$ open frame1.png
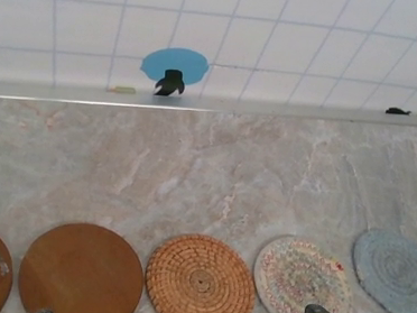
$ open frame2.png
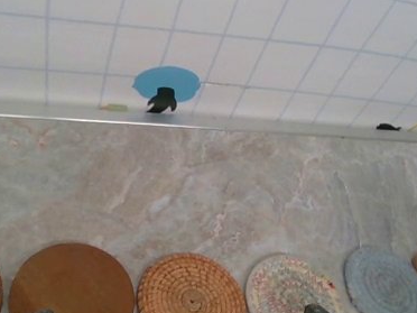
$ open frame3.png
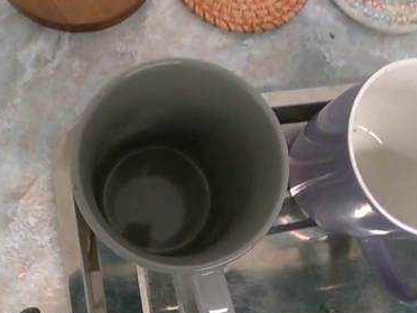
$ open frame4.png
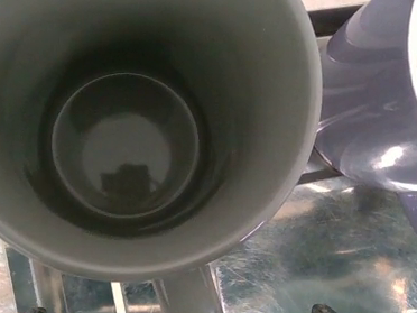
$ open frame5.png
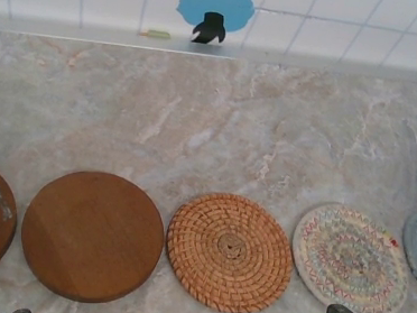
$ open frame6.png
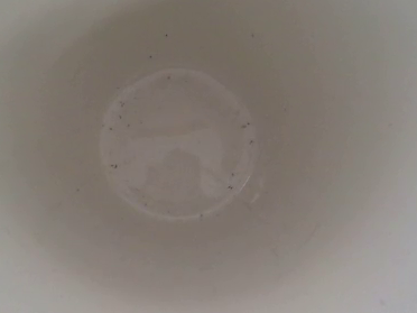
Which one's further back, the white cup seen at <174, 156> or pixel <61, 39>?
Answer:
The white cup seen at <174, 156> is more distant.
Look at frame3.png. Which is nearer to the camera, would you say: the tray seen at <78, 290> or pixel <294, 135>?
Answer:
It's the tray seen at <78, 290>.
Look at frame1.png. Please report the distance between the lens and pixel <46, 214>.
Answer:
Looks like 41.8 centimetres.
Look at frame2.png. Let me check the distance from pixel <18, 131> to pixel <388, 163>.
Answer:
I get 51.2 centimetres.
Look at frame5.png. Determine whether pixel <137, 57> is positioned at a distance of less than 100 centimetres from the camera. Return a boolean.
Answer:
true
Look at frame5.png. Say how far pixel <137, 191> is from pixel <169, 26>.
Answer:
It comes to 25.3 centimetres.
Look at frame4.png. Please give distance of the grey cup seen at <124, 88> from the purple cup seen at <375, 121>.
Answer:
Roughly 10.6 centimetres.
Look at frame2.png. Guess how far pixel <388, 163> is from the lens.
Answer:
Close to 66.3 centimetres.
